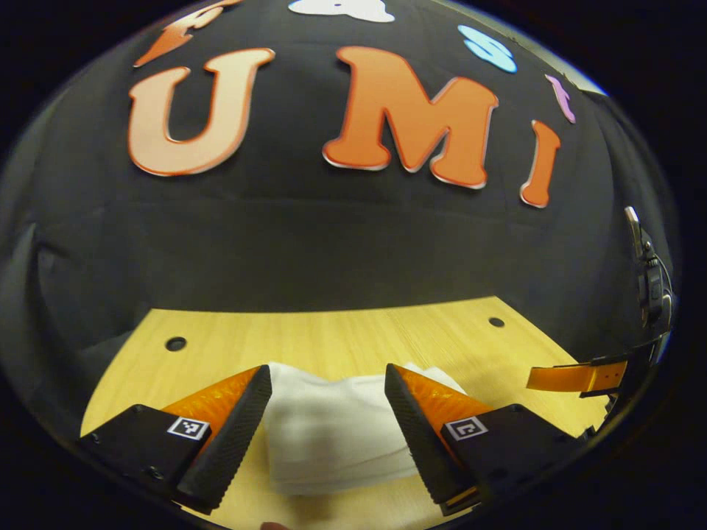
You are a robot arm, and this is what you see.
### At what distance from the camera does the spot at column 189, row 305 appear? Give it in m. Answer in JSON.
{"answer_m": 0.387}

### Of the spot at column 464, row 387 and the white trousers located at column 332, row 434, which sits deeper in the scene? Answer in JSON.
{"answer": "spot at column 464, row 387"}

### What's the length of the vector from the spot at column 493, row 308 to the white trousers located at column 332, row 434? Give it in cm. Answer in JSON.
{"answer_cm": 56.3}

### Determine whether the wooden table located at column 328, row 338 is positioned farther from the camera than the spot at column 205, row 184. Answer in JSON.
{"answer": true}

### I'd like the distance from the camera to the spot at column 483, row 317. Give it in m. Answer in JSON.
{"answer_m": 0.533}

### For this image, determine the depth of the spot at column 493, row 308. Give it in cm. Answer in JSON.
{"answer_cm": 57.9}

